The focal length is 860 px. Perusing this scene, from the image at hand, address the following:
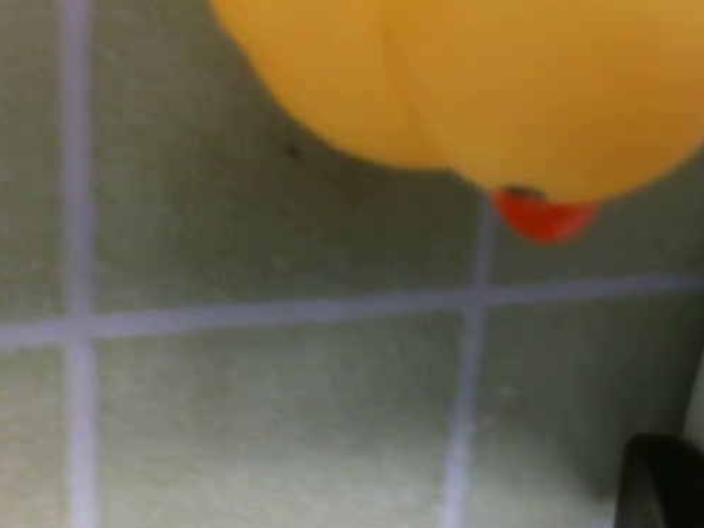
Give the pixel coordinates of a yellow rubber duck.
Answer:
(506,50)

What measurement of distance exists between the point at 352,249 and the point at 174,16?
1.28 inches

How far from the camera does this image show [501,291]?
0.112 metres

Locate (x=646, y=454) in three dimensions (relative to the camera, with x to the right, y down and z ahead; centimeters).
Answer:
(3.6, 2.3, 10.4)

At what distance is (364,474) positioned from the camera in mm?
112

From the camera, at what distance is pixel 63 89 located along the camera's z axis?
8.9 centimetres

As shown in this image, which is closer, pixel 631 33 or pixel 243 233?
pixel 631 33

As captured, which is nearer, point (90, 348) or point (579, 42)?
point (579, 42)

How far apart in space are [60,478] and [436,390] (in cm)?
4.7

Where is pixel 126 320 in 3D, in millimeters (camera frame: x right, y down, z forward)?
(-25, 6, 97)

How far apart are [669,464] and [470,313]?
0.030 meters

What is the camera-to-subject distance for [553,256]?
11.3 centimetres

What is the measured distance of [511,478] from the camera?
12.0 cm

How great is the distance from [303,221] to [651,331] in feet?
0.178

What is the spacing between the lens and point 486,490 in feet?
0.390

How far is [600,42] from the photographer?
6.5 centimetres

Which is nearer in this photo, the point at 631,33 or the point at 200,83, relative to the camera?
the point at 631,33

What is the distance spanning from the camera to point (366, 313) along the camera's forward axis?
4.19 inches
